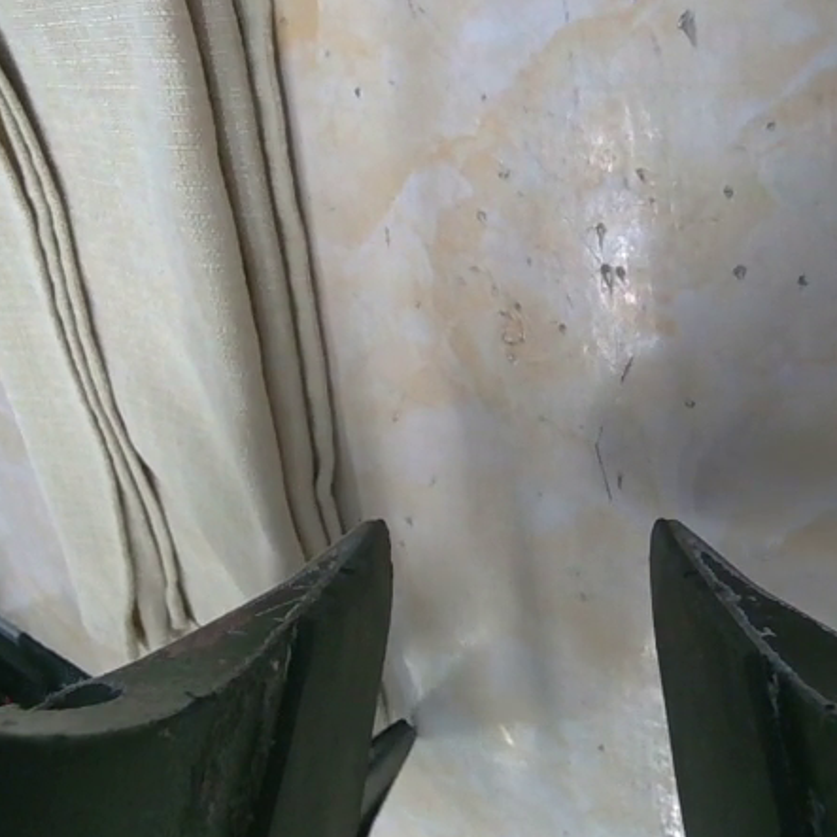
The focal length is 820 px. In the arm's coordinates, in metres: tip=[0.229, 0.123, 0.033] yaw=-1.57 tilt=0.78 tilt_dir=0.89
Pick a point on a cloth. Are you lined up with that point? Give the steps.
Cloth: at (78, 80)
Spot straight below the gripper: (592, 486)
Offset right in the picture ≈ -0.153 m
Offset up in the picture ≈ 0.074 m
Picture right, in the arm's axes = (cos(yaw), sin(yaw)) = (cos(-1.57), sin(-1.57)) = (0.001, -1.000)
Picture up, in the arm's axes = (-sin(yaw), cos(yaw)) = (1.000, 0.001)
Move = offset right · picture right + offset up · picture up = -0.153 · (0.001, -1.000) + 0.074 · (1.000, 0.001) = (0.074, 0.153) m
New position = tip + move = (0.229, 0.123) + (0.074, 0.153) = (0.303, 0.276) m
Length of the move = √(0.074² + 0.153²) = 0.170 m
Lined up (within 0.02 m)? 0.170 ≥ 0.02, so no
